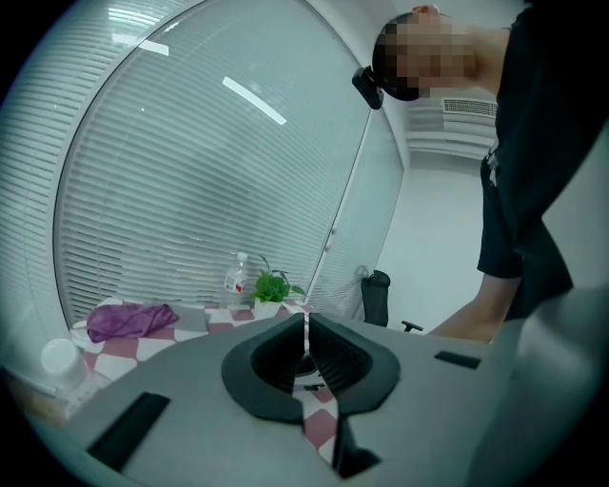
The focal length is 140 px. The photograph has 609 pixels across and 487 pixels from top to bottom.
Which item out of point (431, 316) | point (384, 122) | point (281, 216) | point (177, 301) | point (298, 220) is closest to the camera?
point (177, 301)

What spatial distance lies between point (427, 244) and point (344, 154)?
1.47m

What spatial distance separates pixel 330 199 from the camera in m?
0.76

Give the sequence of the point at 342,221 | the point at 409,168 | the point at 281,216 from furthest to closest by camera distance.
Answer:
the point at 409,168 → the point at 342,221 → the point at 281,216

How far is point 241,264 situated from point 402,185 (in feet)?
7.05

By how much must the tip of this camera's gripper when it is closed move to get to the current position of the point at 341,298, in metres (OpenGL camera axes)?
(0.318, -0.447, -1.121)

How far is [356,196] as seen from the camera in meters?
0.94

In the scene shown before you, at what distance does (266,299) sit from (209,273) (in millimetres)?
221

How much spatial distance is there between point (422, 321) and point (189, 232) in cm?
211.0

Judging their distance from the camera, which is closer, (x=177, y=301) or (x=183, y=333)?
(x=183, y=333)

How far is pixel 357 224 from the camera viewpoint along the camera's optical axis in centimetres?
104.1

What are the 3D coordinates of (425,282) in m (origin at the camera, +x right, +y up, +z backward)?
(1.371, -0.454, -1.314)

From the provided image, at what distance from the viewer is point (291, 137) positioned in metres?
0.50

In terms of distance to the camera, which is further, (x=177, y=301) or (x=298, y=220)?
(x=298, y=220)

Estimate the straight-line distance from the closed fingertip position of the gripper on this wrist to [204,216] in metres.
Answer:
0.45

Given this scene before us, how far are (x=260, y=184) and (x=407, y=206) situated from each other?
1.86m

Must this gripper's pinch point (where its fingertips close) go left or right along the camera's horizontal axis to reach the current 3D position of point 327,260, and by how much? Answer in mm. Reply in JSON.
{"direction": "right", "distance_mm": 136}

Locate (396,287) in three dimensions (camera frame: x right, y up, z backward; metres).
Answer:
(1.073, -0.526, -1.482)

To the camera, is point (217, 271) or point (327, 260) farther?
point (327, 260)

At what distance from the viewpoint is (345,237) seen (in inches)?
38.53

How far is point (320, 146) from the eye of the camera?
610 millimetres

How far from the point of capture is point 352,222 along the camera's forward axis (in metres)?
0.99

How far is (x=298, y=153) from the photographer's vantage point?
0.55 meters

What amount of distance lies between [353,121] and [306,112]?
40.0 centimetres

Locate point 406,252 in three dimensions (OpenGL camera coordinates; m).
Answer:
(1.211, -0.112, -1.497)

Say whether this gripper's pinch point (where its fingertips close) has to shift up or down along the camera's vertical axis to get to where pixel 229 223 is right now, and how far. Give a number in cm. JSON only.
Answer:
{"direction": "up", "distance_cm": 12.2}

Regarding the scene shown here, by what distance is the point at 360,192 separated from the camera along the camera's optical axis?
95.5 centimetres
